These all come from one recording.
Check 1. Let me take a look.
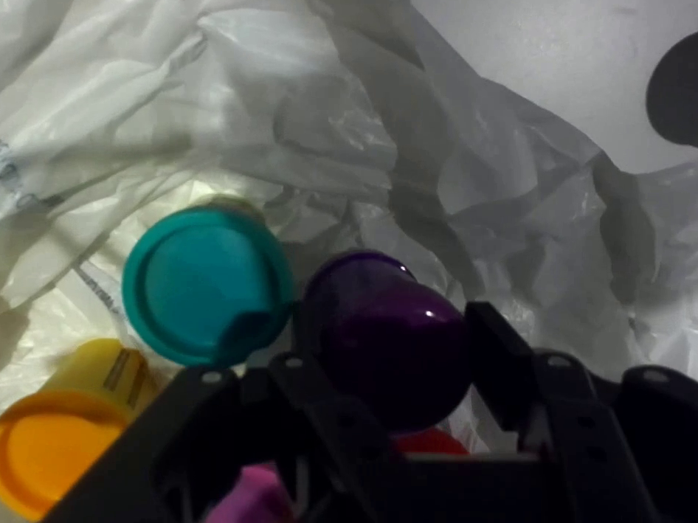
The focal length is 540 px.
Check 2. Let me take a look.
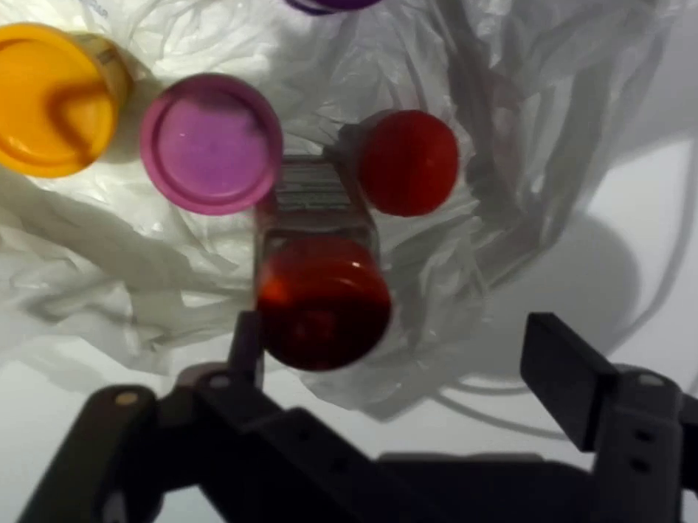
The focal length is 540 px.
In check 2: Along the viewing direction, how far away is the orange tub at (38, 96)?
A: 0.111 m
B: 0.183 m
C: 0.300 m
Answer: B
